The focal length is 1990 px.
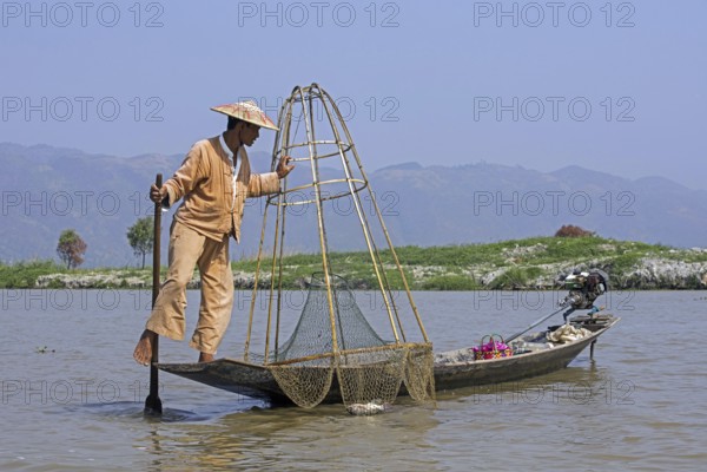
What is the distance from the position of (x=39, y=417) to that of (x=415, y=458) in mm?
3441

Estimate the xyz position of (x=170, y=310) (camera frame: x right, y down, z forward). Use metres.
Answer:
(-1.11, 0.45, 12.09)

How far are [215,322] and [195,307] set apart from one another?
28968 mm

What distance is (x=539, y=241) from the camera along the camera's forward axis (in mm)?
58406

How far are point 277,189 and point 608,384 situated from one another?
15.3ft

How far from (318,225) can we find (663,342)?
10.7 m

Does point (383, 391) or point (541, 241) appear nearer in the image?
point (383, 391)

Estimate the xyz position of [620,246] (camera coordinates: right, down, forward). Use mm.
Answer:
(7400, 278, 55250)

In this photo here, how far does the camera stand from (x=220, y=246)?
12.7 meters

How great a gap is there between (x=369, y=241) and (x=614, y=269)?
34.2 metres

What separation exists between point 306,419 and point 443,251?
158 feet

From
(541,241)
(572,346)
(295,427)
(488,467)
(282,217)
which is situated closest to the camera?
(488,467)

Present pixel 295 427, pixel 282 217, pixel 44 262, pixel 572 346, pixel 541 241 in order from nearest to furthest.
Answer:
pixel 295 427 → pixel 282 217 → pixel 572 346 → pixel 541 241 → pixel 44 262

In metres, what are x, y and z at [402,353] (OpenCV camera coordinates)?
(0.32, 0.78, 13.23)

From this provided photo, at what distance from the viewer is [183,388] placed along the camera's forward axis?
52.7ft

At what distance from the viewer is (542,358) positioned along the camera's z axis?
16.6m

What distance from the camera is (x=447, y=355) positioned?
16969mm

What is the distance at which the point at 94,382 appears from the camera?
664 inches

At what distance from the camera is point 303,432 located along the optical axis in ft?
39.4

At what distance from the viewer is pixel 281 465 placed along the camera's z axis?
10281 mm

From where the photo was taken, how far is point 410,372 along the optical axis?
1345cm

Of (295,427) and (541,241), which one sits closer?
(295,427)

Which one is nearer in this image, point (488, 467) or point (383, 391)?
point (488, 467)
